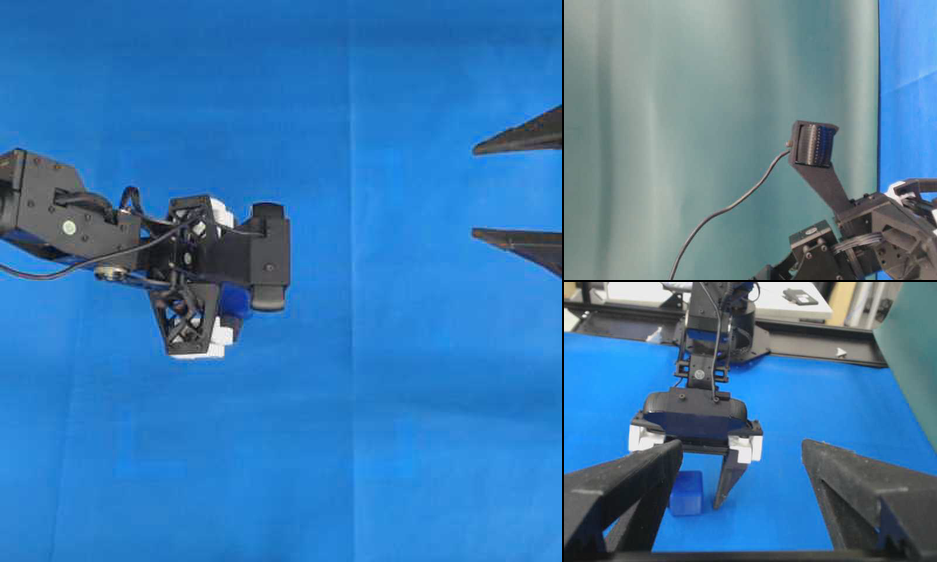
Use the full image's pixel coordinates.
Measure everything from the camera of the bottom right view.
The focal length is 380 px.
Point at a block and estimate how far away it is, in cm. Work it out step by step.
Pixel: (686, 492)
Edges: (685, 471), (685, 515)
Apparent size = 515 - 471 = 44 px
Physical size: about 5.2 cm
Depth = focal length * physical size / apparent size = 380 * 5.2 / 44 = 44.9 cm
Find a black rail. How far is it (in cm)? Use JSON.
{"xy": [814, 332], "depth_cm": 89.0}
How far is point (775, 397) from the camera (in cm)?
67.1
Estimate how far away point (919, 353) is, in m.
0.712
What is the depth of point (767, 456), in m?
0.558
